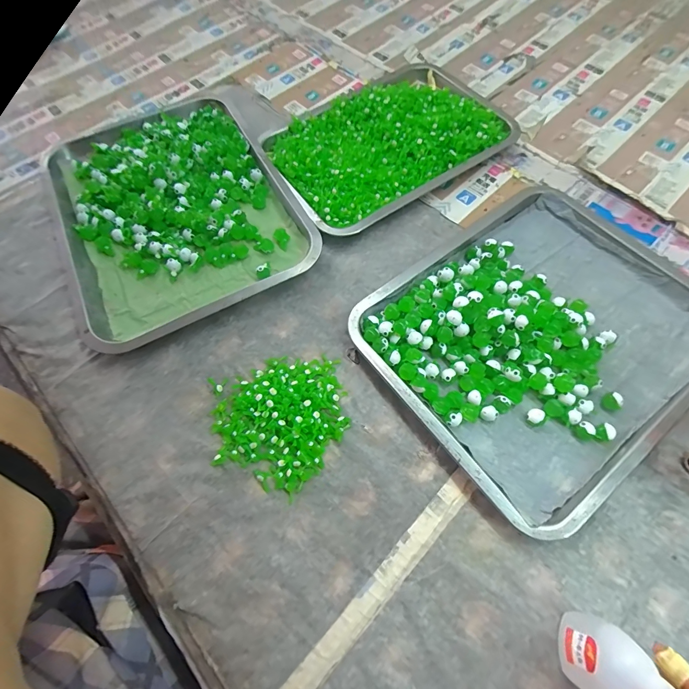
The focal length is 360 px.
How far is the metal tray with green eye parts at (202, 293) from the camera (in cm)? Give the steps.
Endpoints: (79, 327), (316, 226)
Real size ≈ 31.9 cm
Size in pixels = √((316 − 79)² + (327 − 226)²) = 258 px
Depth = focal length × real size / size in pixels = 360 × 31.9 / 258 = 44.5 cm
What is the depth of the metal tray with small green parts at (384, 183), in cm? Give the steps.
Endpoints: (312, 220), (502, 112)
Real size ≈ 28.9 cm
Size in pixels = √((502 − 312)² + (220 − 112)²) = 219 px
Depth = focal length × real size / size in pixels = 360 × 28.9 / 219 = 47.5 cm
